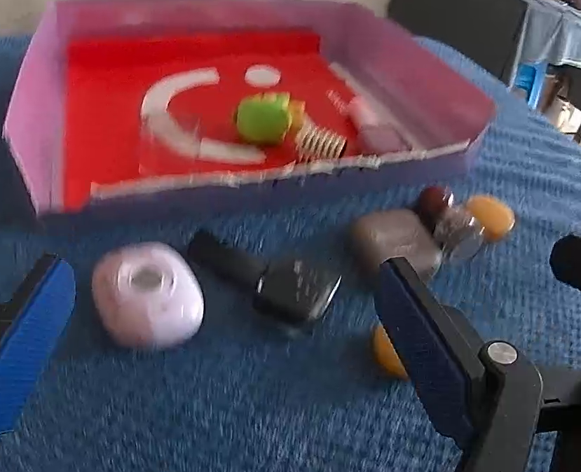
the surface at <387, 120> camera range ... 0.371m.
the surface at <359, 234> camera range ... 0.241m.
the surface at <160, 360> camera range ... 0.181m.
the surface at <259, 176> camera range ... 0.222m.
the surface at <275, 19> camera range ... 0.388m.
